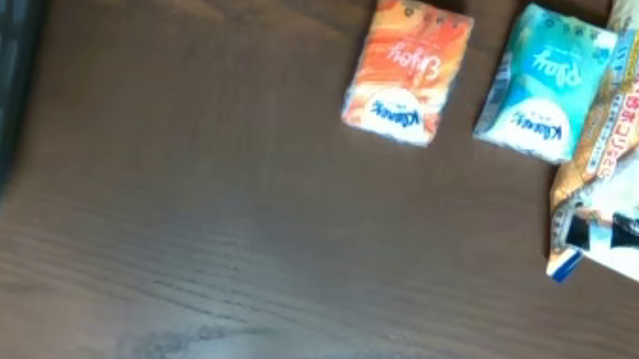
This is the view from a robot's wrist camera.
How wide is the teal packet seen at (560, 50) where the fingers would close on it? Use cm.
It measures about 5.1 centimeters.

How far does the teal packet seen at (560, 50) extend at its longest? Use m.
I'd guess 0.074 meters.

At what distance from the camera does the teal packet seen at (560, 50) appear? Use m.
It's 0.325 meters away.

